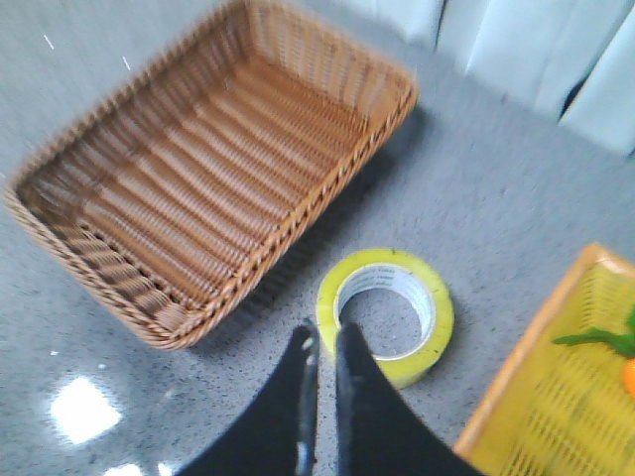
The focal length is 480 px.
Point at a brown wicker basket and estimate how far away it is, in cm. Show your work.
Pixel: (169, 198)
Edge pixels: (84, 283), (326, 28)
Apparent size = √((326 - 84)² + (283 - 28)²) = 352 px
Real size ≈ 33.1 cm
Depth = focal length · real size / apparent size = 480 · 33.1 / 352 = 45.1 cm
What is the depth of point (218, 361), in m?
0.420
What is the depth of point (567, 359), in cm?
40.0
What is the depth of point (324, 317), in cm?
38.7
